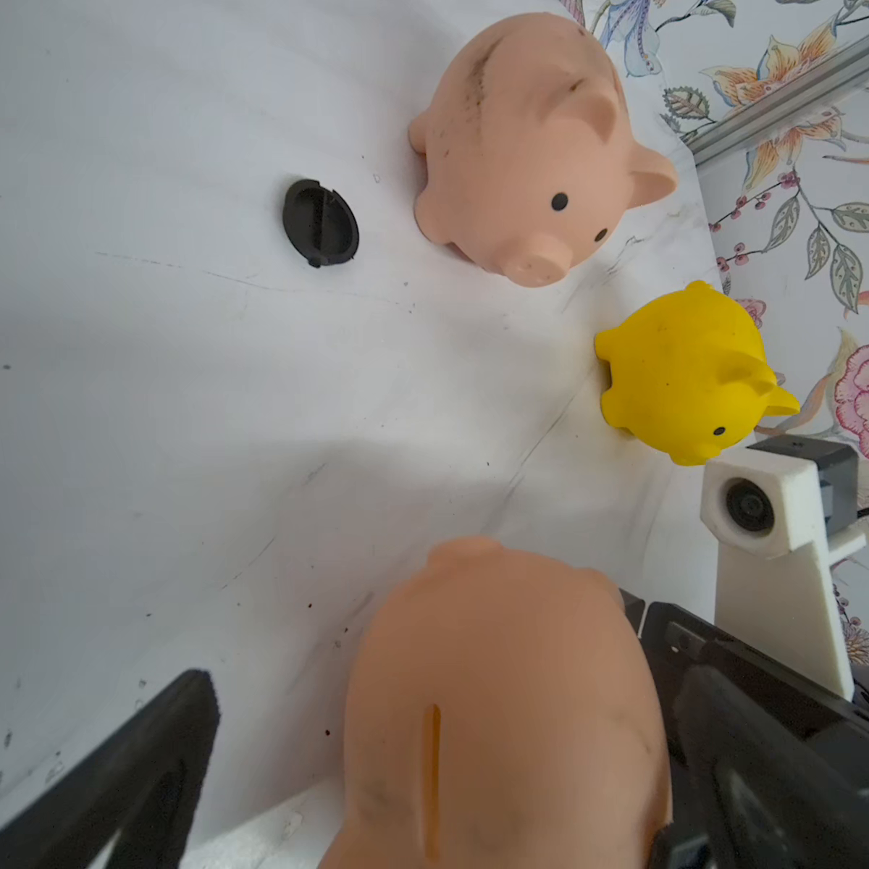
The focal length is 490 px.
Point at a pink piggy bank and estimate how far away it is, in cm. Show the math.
Pixel: (541, 170)
Endpoints: (423, 232), (618, 79)
Size in the image = sqrt((618 - 423)^2 + (232 - 79)^2) = 248 px
True size: about 10.8 cm
Distance = focal length * true size / size in the image = 490 * 10.8 / 248 = 21.3 cm
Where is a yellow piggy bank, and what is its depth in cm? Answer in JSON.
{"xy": [691, 393], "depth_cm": 31.4}
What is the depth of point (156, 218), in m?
0.166
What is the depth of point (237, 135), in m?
0.194
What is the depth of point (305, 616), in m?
0.176
